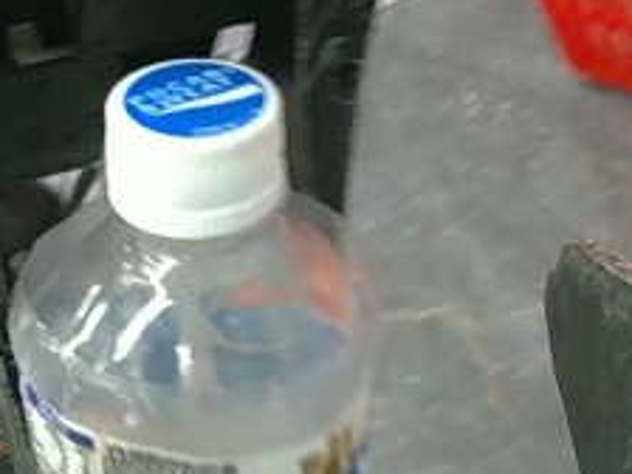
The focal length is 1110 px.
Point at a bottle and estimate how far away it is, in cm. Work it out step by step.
Pixel: (196, 311)
Edge pixels: (32, 431), (365, 431)
Apparent size = 365 - 32 = 333 px
Actual size ~ 6.1 cm
Depth = focal length * actual size / apparent size = 1110 * 6.1 / 333 = 20.3 cm
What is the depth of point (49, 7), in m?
0.24
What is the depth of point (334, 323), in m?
0.20
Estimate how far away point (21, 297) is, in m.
0.20
